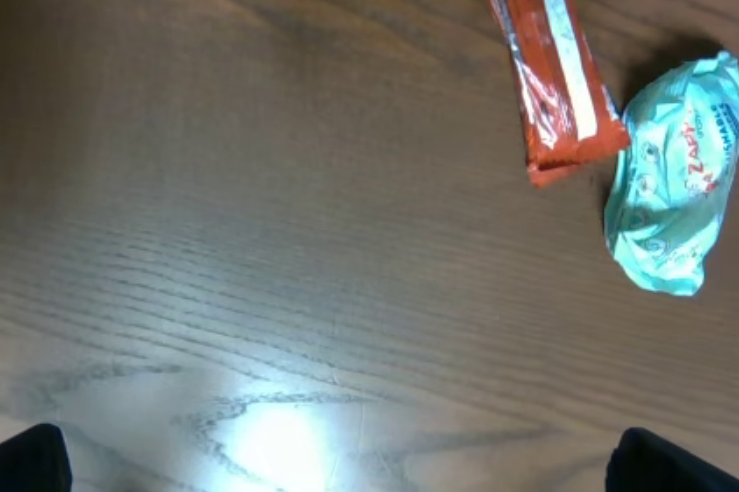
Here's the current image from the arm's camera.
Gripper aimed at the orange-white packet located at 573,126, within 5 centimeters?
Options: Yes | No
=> No
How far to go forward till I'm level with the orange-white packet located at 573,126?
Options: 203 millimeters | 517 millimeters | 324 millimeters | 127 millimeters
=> 203 millimeters
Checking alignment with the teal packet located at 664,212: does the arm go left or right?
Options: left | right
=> right
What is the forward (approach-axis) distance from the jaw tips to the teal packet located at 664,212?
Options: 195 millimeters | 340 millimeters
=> 195 millimeters
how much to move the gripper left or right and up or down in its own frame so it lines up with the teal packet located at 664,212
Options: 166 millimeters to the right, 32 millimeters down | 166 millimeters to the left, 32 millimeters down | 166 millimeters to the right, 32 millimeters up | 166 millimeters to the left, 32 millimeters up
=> 166 millimeters to the right, 32 millimeters down
